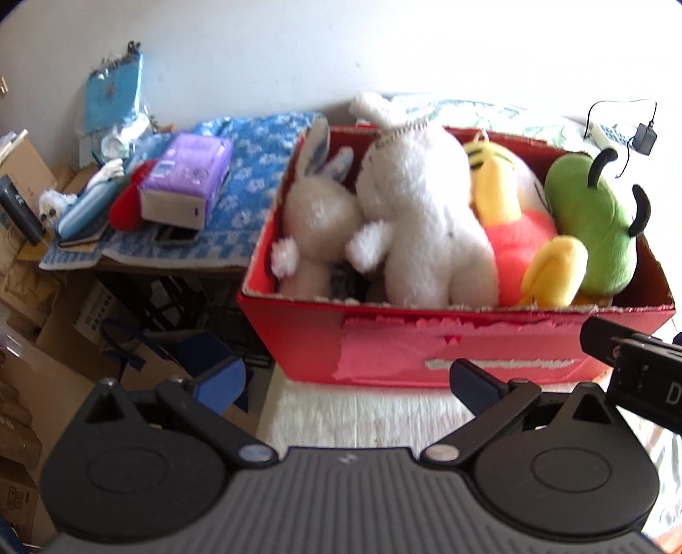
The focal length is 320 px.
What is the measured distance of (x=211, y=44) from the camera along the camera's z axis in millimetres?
511

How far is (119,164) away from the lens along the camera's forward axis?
0.56 metres

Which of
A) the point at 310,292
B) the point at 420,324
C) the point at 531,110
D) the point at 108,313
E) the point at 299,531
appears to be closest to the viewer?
the point at 299,531

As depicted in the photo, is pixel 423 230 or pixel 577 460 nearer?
pixel 577 460

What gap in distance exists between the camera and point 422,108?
0.54m

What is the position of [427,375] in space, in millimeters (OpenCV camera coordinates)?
(54, 65, 215)

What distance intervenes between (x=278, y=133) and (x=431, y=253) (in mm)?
493

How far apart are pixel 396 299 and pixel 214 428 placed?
0.402 feet

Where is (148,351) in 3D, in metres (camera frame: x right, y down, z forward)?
(-0.557, 0.187, 0.730)

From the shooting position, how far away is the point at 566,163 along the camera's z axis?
0.652 feet

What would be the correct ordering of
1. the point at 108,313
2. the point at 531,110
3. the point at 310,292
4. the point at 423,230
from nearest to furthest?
the point at 423,230 < the point at 310,292 < the point at 531,110 < the point at 108,313

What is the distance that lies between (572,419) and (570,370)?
0.610 feet

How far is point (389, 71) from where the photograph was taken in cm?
55.1

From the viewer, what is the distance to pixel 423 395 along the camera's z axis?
239mm

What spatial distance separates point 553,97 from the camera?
0.50 metres

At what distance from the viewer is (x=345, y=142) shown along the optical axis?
0.865 feet

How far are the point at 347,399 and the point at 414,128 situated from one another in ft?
0.67

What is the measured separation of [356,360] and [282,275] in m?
0.07

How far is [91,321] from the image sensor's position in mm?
846

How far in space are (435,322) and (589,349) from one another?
7.7 centimetres

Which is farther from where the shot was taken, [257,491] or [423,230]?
[423,230]

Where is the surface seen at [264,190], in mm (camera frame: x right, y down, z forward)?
(-127, -136, 438)

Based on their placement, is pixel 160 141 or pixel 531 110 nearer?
pixel 531 110
